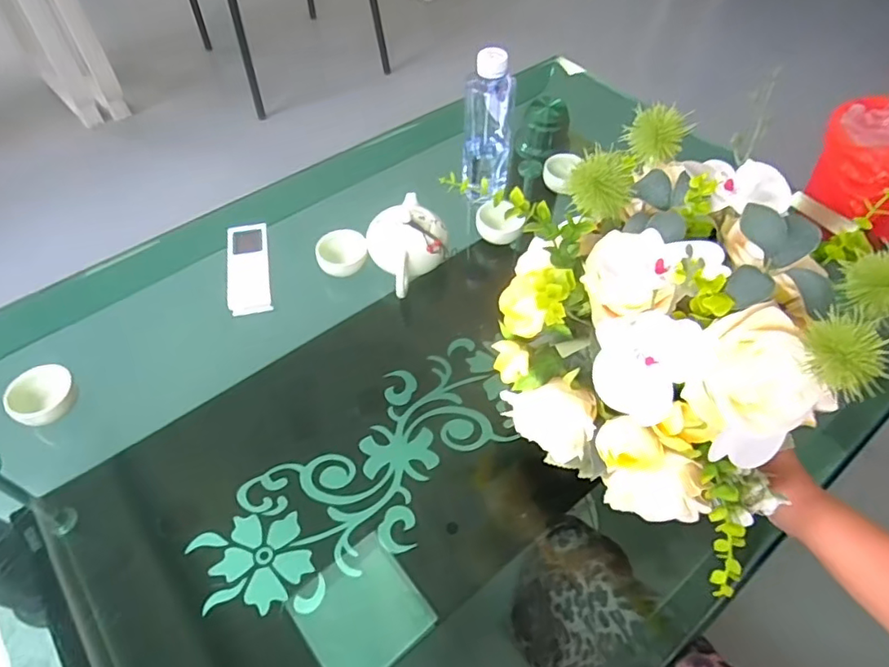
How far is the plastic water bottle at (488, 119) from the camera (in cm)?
67.0
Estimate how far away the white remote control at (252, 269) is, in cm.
64.5
